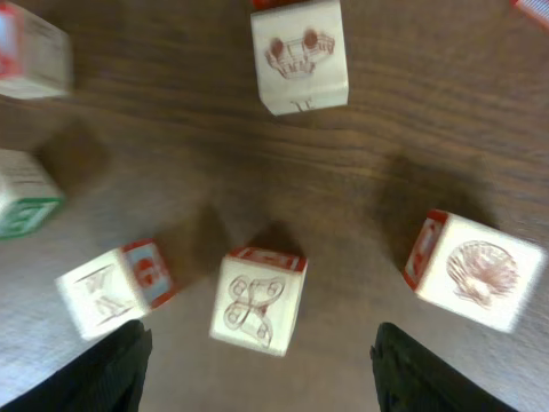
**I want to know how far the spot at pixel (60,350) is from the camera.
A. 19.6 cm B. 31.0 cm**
A

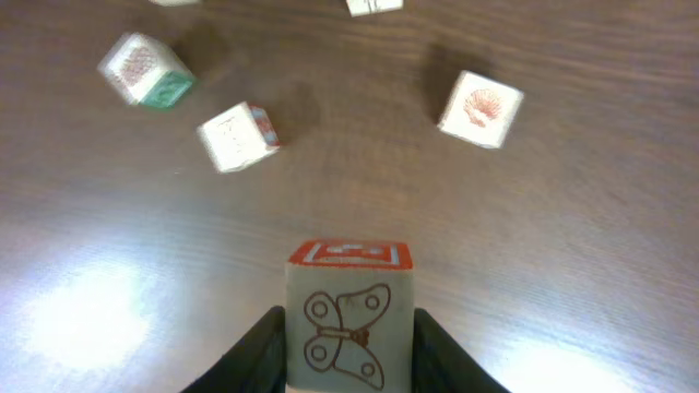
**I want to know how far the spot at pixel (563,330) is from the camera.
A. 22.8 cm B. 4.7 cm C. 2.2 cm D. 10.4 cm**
A

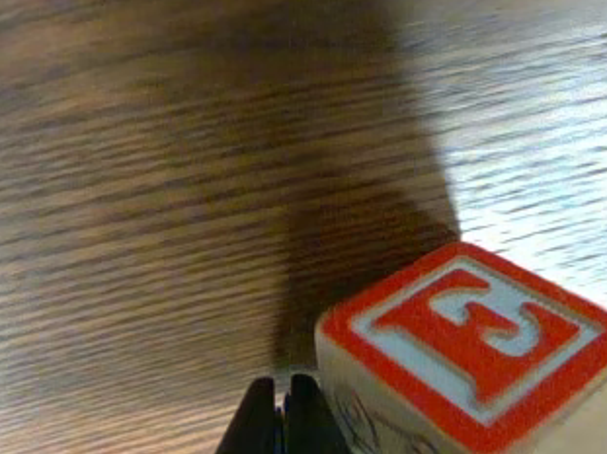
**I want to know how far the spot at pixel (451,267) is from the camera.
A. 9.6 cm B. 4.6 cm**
A

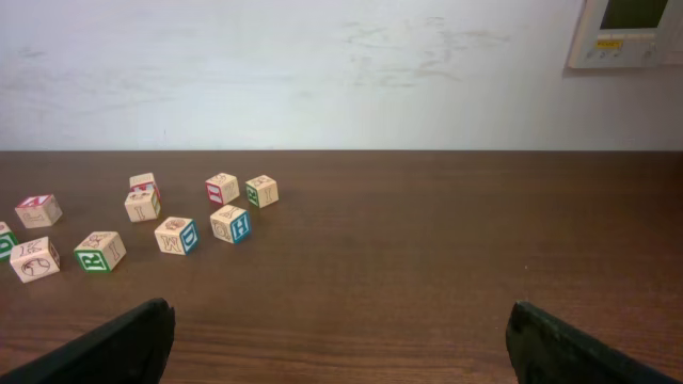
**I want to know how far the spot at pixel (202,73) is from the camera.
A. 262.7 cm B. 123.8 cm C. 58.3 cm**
C

